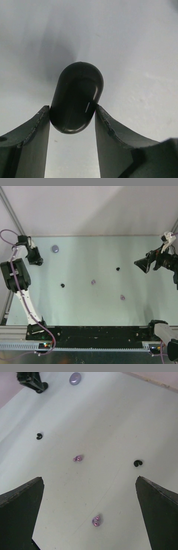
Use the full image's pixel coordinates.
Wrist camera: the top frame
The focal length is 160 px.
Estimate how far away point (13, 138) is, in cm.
7.5
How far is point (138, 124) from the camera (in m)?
0.21
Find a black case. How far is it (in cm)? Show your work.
Location: (76, 92)
Edges: (64, 133), (87, 63)
Size in pixels = sqrt((87 - 64)^2 + (133 - 63)^2) = 74 px
Actual size: about 6.4 cm
Distance = focal length * actual size / size in pixels = 160 * 6.4 / 74 = 13.8 cm
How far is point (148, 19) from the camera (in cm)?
15.5
